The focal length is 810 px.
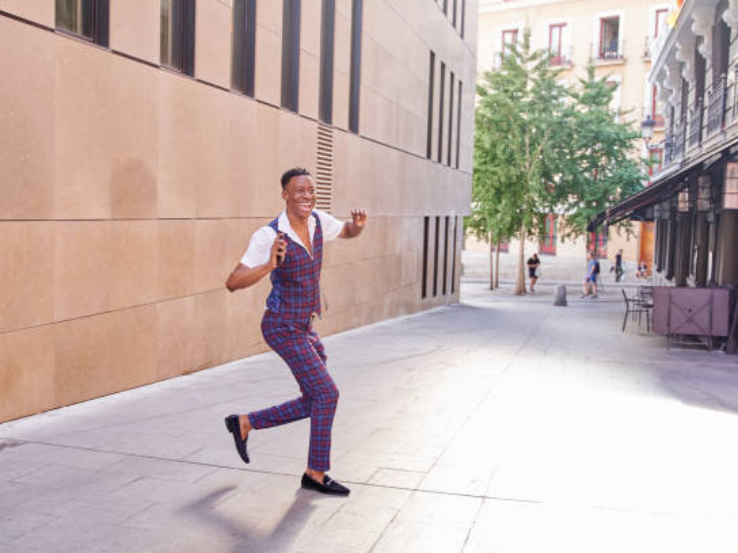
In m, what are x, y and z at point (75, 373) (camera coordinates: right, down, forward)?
(-2.54, 0.84, 6.99)

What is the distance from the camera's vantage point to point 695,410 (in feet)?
25.0

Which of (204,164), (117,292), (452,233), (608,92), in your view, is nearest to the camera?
(117,292)

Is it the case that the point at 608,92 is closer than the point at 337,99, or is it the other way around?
the point at 337,99

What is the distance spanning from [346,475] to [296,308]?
1216 mm

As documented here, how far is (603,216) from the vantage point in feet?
65.2

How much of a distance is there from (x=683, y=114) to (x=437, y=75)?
8181mm

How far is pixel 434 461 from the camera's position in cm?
541

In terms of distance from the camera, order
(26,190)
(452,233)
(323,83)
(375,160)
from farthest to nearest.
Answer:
(452,233) > (375,160) > (323,83) > (26,190)

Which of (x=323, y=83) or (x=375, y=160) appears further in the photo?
(x=375, y=160)

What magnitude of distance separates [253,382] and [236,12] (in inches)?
187

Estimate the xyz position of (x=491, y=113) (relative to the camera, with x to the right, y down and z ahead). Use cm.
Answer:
(522, -694, 3426)

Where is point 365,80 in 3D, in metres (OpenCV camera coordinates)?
(-0.06, -3.75, 15.44)

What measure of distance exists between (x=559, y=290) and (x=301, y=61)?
58.0 ft

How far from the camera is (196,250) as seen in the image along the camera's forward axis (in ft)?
29.4

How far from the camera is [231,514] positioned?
4323mm

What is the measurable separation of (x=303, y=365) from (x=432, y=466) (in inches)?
51.5

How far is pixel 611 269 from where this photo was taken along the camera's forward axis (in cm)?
4305

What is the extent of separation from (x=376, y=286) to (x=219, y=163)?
7.57 m

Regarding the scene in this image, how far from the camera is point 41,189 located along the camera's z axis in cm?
654

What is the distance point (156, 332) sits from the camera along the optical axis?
8.22 metres

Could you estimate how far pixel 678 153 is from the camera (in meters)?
23.9

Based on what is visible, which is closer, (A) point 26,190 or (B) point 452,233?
(A) point 26,190
